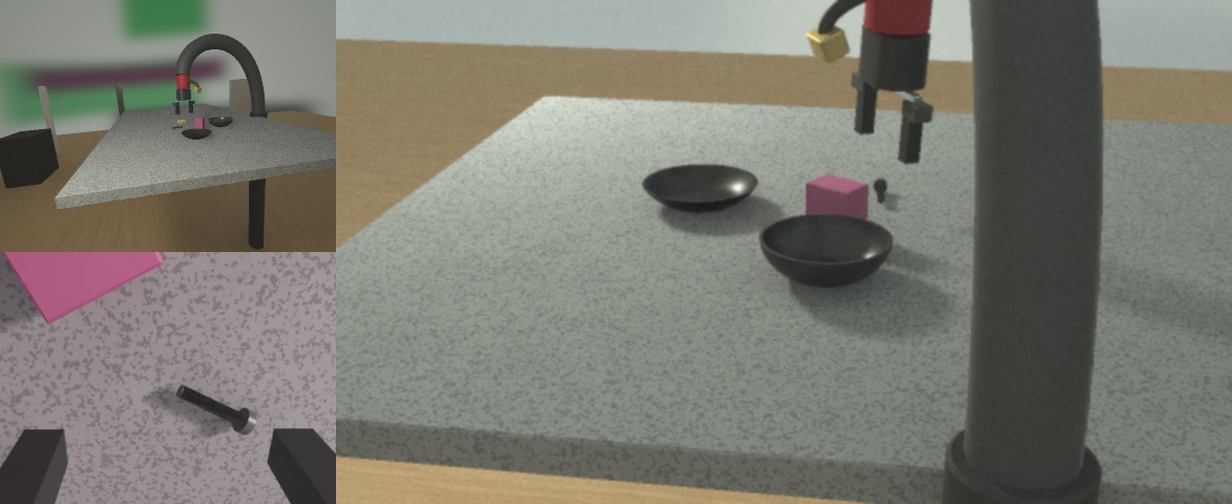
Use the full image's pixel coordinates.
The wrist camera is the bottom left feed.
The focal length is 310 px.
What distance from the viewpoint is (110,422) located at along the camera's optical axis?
7.26 inches

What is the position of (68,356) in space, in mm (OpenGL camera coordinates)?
(-55, 12, -166)

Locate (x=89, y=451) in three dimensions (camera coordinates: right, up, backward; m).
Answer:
(-0.049, -0.046, -0.190)

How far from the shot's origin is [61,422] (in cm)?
18.0

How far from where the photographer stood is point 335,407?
7.89 inches

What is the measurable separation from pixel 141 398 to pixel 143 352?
0.092 ft

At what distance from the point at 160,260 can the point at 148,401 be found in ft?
0.303

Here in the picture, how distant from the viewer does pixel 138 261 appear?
0.106 m

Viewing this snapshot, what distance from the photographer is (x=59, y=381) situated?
0.559ft

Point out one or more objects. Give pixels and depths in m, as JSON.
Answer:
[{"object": "bolt", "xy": [239, 418], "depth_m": 0.182}]

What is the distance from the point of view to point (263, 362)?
0.182 m

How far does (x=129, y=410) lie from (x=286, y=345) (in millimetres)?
97

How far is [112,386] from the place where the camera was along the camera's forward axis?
176mm

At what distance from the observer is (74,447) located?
7.40 inches
